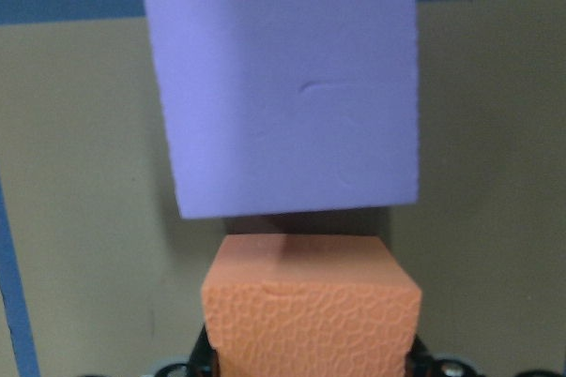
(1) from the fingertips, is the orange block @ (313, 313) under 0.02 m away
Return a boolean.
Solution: False
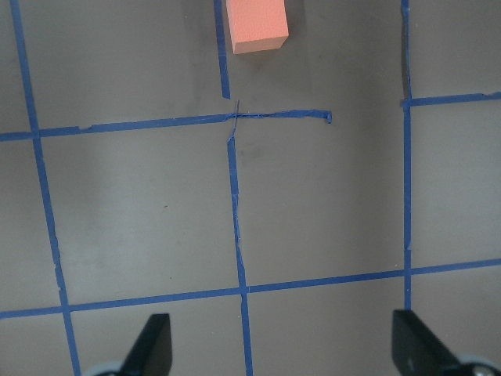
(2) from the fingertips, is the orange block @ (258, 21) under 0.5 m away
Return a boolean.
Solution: True
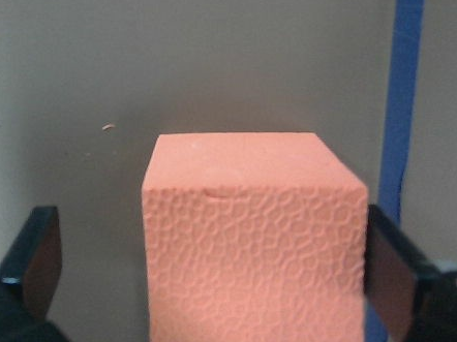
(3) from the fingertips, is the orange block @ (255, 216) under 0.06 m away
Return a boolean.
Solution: True
